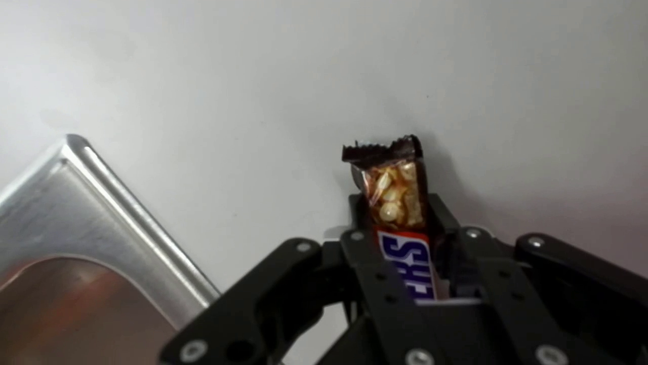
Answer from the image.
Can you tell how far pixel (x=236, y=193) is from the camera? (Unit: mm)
About 177 millimetres
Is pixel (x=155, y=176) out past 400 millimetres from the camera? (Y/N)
N
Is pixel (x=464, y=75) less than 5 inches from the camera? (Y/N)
N
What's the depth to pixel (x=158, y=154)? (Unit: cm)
About 17 centimetres
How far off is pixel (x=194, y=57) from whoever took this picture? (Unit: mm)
About 163 millimetres
